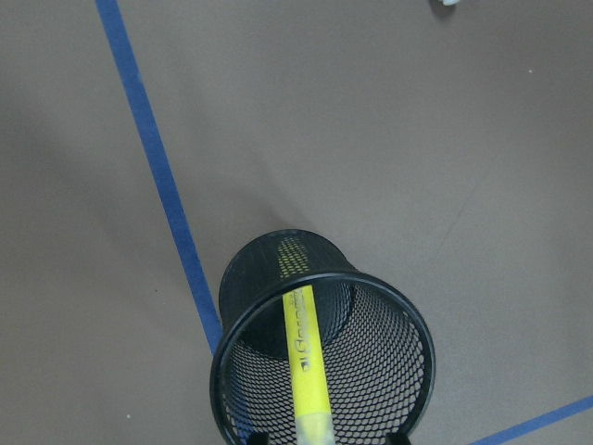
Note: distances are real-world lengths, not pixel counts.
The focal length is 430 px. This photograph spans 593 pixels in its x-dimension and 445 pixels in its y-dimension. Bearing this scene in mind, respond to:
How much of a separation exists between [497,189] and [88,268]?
24.8 cm

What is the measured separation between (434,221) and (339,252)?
0.065 meters

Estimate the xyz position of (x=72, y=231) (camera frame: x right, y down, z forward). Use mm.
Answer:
(-120, 4, 231)

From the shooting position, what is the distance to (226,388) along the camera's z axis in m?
0.175

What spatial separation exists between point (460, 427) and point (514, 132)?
204 millimetres

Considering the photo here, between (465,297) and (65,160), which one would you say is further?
(465,297)

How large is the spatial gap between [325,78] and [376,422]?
0.180 meters

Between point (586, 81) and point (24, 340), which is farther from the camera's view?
point (586, 81)

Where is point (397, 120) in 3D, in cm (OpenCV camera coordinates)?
(5.9, -6.1, 25.2)

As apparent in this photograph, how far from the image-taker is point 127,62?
221 millimetres

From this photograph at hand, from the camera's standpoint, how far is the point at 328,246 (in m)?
0.250

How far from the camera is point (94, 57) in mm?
218

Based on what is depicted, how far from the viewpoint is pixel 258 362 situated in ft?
0.827

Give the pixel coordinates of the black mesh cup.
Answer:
(371, 371)

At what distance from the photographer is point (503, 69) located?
25.8 centimetres

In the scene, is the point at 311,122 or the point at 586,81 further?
the point at 586,81

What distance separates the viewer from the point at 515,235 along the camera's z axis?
11.04 inches

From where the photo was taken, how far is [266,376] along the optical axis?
0.793 feet
